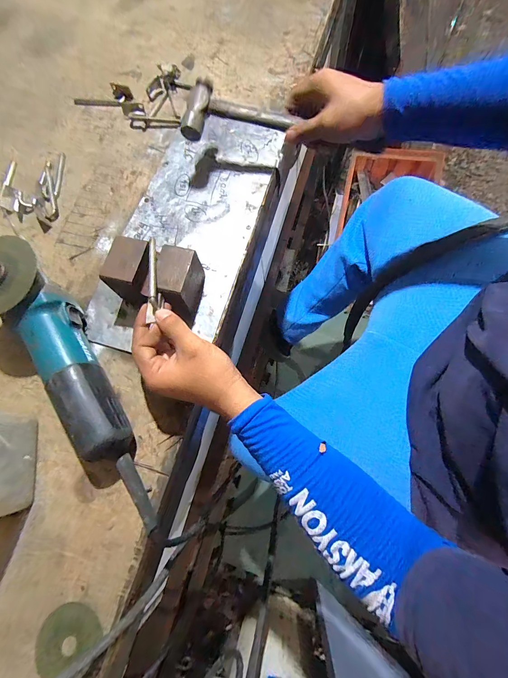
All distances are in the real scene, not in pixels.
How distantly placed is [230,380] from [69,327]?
0.696ft

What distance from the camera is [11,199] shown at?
1.553ft

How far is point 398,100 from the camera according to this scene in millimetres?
338

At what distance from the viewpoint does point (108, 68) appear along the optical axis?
562 millimetres

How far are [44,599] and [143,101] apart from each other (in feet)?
2.409

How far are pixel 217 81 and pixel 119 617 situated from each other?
2.572 feet

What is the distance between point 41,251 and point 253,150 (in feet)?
1.214

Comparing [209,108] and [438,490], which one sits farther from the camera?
[209,108]

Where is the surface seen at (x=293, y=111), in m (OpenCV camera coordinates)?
(0.055, -0.315, 0.409)

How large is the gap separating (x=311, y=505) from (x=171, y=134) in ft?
1.928

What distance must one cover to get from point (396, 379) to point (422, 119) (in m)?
0.333

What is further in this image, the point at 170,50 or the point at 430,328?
the point at 170,50

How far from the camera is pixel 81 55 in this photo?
0.569m

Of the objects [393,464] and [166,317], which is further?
[393,464]

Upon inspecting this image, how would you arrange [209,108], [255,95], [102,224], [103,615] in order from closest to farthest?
[103,615] < [209,108] < [102,224] < [255,95]

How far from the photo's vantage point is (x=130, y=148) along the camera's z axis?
501mm

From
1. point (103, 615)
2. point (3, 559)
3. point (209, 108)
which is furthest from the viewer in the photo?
point (209, 108)

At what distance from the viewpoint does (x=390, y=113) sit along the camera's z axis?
13.64 inches

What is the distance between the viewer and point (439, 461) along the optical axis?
37.1cm

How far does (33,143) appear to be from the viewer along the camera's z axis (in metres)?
0.528

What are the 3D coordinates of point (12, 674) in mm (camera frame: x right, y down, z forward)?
(-242, 336, 295)

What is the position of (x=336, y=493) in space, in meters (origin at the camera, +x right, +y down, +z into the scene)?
(0.084, 0.157, 0.300)

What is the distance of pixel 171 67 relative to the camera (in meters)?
0.520
